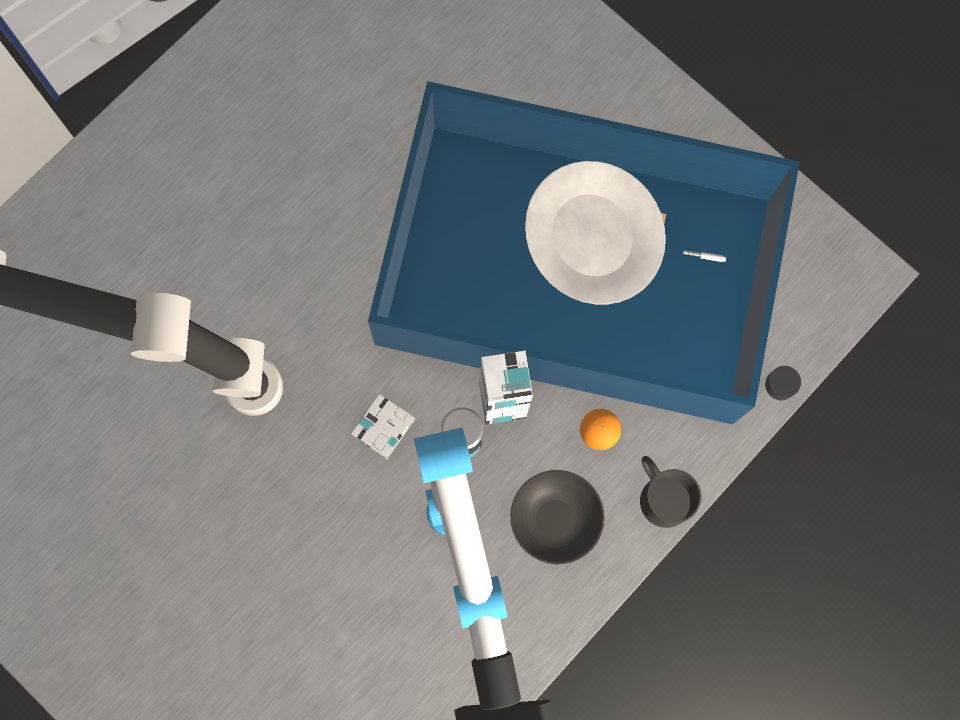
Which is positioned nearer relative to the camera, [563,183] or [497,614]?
[497,614]

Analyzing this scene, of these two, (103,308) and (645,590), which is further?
(645,590)

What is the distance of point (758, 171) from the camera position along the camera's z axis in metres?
2.167

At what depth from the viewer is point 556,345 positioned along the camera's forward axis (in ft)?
7.298

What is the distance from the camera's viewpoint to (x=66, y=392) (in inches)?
86.57

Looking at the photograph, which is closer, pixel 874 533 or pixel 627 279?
pixel 627 279

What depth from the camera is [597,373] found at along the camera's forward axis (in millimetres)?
2057

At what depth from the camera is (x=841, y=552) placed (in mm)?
2952

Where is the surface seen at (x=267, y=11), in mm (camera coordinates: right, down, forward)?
(-368, -604, 2341)

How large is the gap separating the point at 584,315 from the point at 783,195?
14.67 inches

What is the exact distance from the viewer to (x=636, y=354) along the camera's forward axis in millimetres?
2223

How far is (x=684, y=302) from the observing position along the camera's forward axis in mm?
2243

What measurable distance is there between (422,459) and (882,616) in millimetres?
1696

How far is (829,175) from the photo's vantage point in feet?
10.268

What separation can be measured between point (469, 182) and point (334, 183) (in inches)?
8.96

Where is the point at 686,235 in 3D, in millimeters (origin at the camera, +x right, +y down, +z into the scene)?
(346, -209, 2267)

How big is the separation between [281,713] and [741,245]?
1065mm
